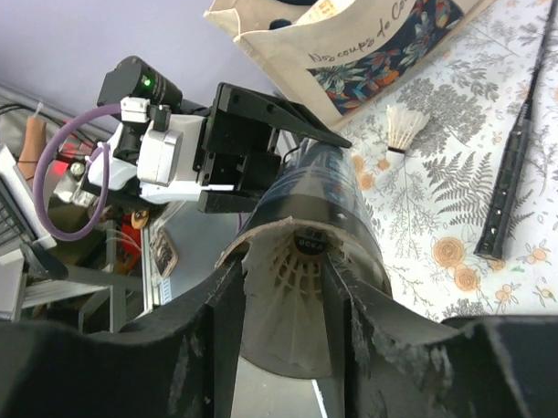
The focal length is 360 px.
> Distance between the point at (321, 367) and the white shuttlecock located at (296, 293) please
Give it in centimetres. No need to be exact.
about 4 centimeters
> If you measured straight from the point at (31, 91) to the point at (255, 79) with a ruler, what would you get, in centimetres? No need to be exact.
about 44 centimeters
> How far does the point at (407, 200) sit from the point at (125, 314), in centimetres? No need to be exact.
about 238 centimeters
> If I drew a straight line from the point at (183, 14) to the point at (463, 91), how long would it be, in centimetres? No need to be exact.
about 49 centimeters
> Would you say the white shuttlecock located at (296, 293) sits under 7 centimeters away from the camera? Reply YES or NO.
NO
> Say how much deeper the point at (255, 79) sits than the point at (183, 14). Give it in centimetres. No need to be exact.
about 14 centimeters
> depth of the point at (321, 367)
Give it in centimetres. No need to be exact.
about 14 centimeters
